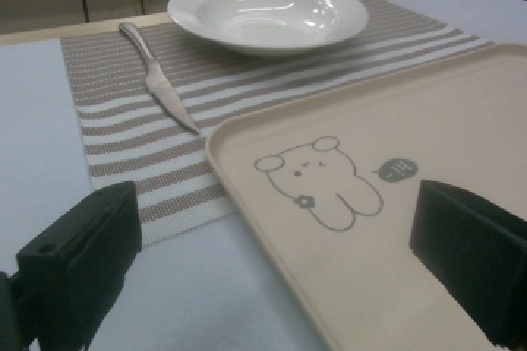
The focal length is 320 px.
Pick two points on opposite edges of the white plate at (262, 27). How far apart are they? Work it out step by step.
True span: about 16.9 cm
Edge pixels: (183, 28), (362, 28)
Apparent span = 362 - 183 = 179 px
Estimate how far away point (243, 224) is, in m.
0.182
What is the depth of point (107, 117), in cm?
24.6
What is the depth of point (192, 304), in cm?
14.9
